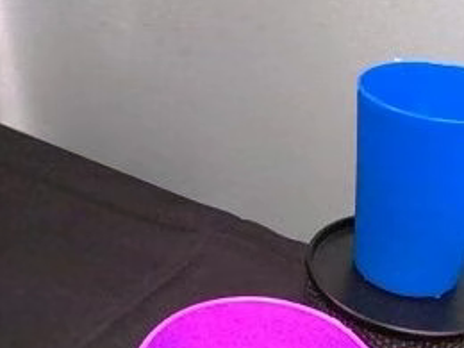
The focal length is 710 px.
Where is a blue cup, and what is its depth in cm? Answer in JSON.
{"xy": [439, 125], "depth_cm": 23.8}
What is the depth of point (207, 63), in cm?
83.7
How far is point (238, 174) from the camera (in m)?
0.879
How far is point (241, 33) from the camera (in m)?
0.793
